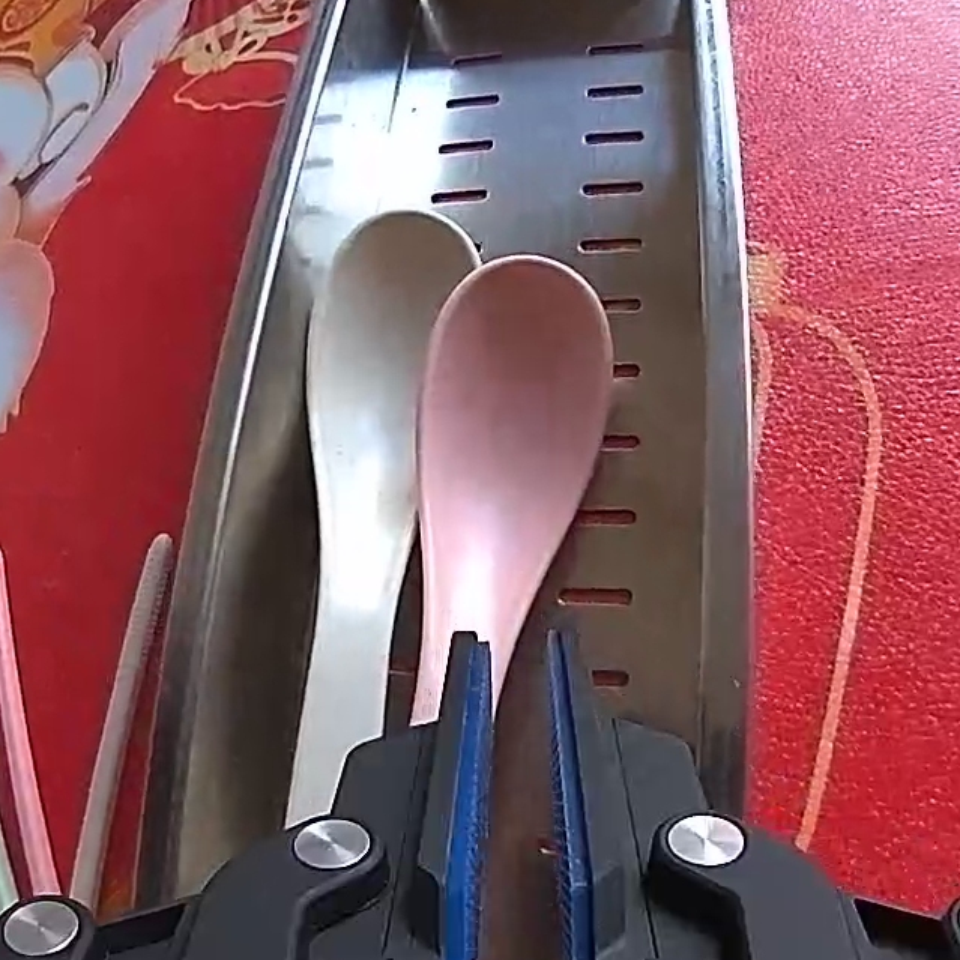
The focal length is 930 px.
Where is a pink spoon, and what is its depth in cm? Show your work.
Position in the image: (513, 403)
Endpoints: (502, 679), (521, 257)
Size in pixels = √((521 - 502)² + (679 - 257)²) = 422 px
Actual size ≈ 8.1 cm
Distance from the camera = focal length × actual size / size in pixels = 930 × 8.1 / 422 = 17.9 cm
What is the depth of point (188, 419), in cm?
21.5
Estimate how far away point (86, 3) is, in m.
0.30
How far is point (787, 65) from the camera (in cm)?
21.6
